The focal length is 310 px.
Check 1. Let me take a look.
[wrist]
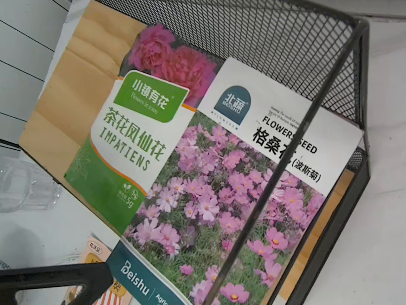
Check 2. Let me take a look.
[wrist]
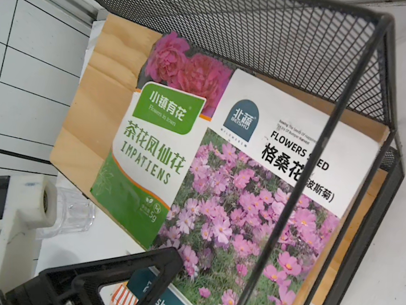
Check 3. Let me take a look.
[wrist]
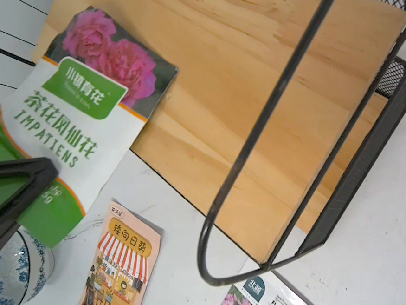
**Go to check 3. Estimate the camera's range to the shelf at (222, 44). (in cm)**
20.9 cm.

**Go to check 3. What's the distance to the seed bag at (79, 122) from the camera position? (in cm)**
The camera is 24.2 cm from the seed bag at (79, 122).

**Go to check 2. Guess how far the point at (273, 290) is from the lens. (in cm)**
About 18.1 cm.

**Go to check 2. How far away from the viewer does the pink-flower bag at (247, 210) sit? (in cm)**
It's roughly 20.1 cm from the lens.

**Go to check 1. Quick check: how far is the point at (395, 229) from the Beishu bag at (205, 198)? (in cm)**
Around 21.5 cm.

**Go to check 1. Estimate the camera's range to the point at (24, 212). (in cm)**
Estimated at 60.3 cm.

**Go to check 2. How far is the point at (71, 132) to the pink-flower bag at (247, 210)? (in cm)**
Approximately 21.0 cm.

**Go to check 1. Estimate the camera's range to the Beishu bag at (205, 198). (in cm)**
I'd say 22.1 cm.

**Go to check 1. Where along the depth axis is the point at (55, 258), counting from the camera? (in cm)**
The depth is 53.8 cm.

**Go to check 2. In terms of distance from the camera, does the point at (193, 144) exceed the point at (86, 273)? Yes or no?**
yes

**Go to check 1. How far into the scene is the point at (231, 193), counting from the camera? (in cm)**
I'd estimate 21.4 cm.

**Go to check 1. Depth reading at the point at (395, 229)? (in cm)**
Its depth is about 28.8 cm.

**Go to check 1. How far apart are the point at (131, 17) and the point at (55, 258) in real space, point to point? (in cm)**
Somewhere around 38.5 cm.

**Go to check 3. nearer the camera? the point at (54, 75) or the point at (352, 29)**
That's the point at (352, 29).

